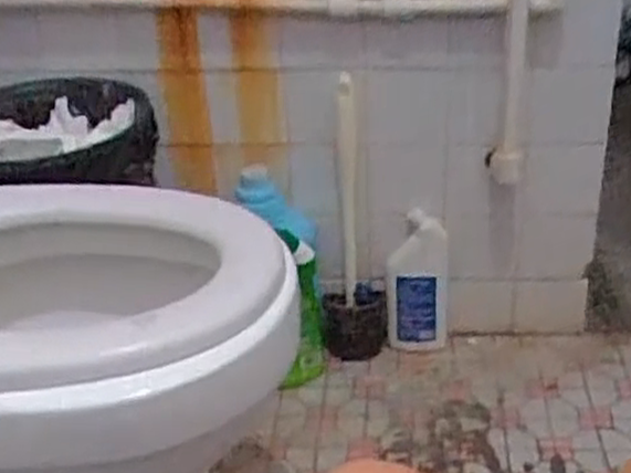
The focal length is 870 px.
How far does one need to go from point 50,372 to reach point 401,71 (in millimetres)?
674

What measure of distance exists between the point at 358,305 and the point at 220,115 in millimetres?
349

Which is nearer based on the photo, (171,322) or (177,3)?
(171,322)

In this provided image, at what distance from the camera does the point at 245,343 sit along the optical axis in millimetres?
698

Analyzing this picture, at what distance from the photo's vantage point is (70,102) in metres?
1.139

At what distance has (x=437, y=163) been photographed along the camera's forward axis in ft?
3.999

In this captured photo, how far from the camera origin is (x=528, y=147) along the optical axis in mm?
1223

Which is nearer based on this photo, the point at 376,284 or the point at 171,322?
the point at 171,322

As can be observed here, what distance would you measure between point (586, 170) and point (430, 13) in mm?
334

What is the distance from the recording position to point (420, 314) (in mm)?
1318

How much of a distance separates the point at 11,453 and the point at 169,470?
0.129 m

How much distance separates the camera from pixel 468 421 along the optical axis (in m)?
1.182

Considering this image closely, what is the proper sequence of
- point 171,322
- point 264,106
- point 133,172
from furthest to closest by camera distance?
1. point 264,106
2. point 133,172
3. point 171,322

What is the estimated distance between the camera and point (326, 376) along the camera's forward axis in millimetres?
1262

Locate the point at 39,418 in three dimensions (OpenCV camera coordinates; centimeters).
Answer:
(-19.9, 13.1, 63.5)

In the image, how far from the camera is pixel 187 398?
0.664 metres

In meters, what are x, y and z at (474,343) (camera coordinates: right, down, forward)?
(0.247, 0.165, 1.335)

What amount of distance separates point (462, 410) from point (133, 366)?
658 millimetres

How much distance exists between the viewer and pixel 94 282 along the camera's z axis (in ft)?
3.023

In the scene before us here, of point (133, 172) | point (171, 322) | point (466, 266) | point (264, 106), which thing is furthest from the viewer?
point (466, 266)

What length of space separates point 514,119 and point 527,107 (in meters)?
0.026

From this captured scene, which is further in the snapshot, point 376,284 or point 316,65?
point 376,284

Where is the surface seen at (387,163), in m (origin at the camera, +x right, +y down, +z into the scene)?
(0.102, -0.105, 1.231)
